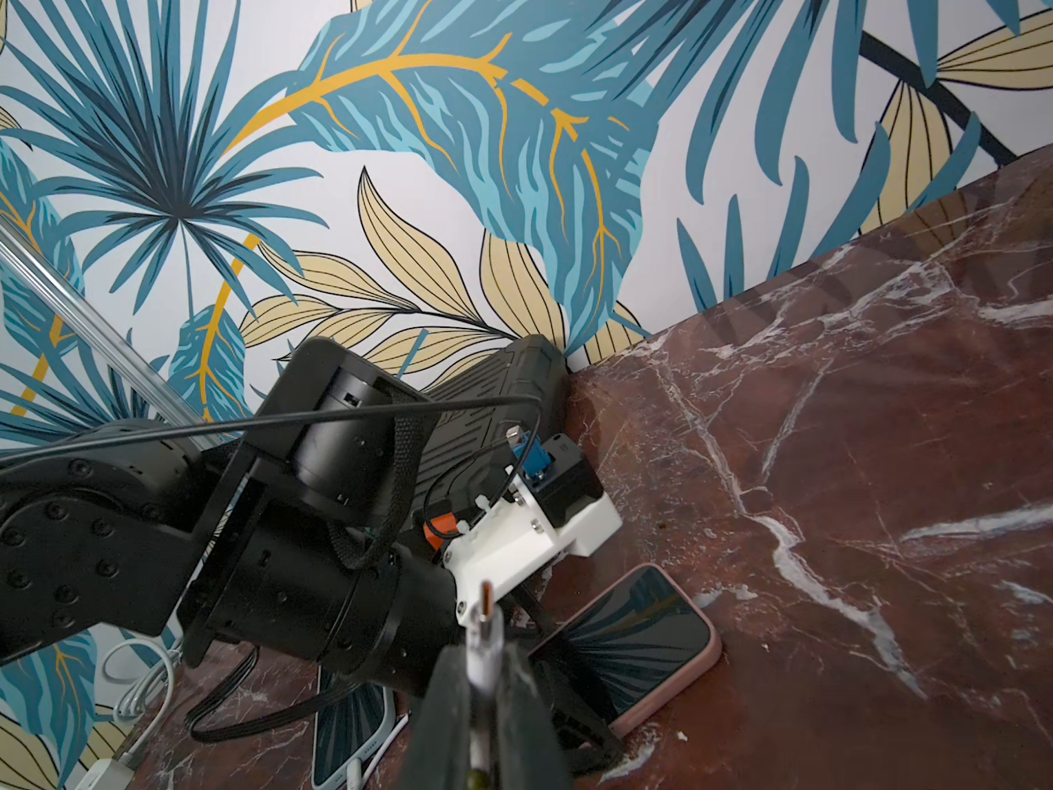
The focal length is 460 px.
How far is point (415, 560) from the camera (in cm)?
23.1
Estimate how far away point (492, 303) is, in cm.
60.8
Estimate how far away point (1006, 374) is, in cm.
26.2
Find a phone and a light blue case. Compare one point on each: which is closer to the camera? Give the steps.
Phone: at (637, 631), depth ≈ 27.4 cm
Light blue case: at (348, 721), depth ≈ 37.1 cm
Comparison: 27.4 < 37.1
Closer to the camera: phone
